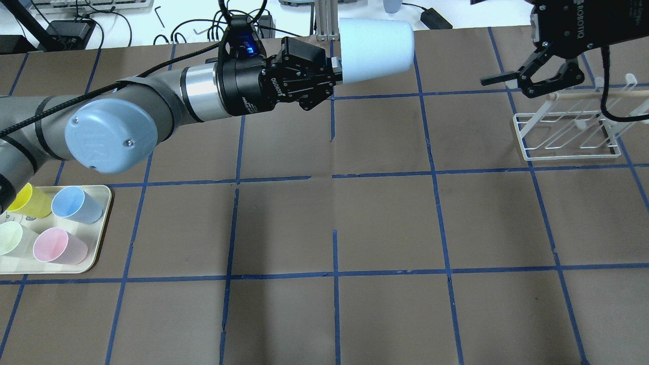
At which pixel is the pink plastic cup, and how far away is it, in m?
(51, 244), 0.804 m
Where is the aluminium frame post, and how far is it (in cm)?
(327, 19), 99.6 cm
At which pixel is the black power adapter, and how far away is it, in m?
(432, 20), 1.154 m
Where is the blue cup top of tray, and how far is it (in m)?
(70, 202), 0.846 m
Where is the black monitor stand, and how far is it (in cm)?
(9, 44), 117.0 cm
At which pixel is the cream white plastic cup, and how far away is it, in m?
(17, 240), 0.782 m
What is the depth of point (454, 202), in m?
0.838
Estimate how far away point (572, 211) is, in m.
0.813
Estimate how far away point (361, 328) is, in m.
0.737
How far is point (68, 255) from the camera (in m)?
0.782
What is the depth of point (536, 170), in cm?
86.2
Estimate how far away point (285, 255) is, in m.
0.806
